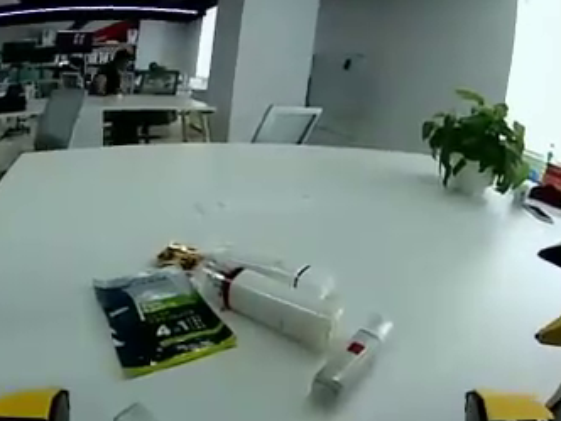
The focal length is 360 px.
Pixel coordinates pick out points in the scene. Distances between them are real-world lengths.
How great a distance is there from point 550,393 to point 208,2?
22.114 feet

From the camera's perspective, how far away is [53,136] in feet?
5.75

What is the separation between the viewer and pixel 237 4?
2715 mm

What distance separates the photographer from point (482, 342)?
373 mm

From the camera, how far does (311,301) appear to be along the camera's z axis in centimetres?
35.7

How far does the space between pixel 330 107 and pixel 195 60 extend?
134.19 inches

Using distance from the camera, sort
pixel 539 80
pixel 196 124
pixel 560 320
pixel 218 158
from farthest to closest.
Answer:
pixel 196 124 → pixel 539 80 → pixel 218 158 → pixel 560 320

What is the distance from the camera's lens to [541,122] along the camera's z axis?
200.6cm

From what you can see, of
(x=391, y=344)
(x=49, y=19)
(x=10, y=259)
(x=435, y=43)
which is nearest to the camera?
(x=391, y=344)

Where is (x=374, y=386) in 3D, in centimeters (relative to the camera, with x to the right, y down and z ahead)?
(9.0, 16.4, 30.0)

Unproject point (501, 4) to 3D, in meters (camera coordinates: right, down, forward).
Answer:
(1.719, -1.640, 2.048)

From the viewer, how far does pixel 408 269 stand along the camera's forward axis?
535mm

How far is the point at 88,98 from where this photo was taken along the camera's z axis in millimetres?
2588

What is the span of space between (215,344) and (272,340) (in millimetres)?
59

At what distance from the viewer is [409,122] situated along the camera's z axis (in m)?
2.99

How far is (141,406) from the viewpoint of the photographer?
0.717 feet

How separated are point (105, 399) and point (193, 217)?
0.40 m

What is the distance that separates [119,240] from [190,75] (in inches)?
243.53

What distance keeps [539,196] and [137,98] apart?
117.92 inches

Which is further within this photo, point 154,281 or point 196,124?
point 196,124

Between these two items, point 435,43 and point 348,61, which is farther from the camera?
point 348,61

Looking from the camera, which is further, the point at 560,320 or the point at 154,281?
the point at 154,281

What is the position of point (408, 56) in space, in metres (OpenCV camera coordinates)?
(1.164, -1.417, 2.908)
